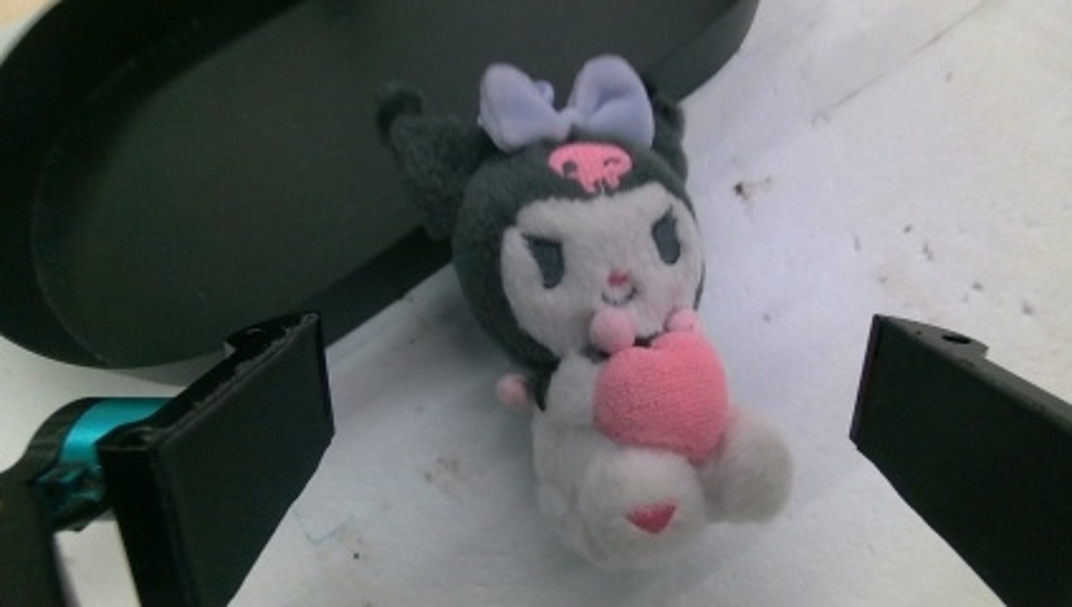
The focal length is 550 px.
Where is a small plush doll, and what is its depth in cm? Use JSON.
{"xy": [544, 183], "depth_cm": 12.2}
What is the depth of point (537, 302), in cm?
12.0
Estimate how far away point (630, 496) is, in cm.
10.1
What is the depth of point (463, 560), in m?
0.150
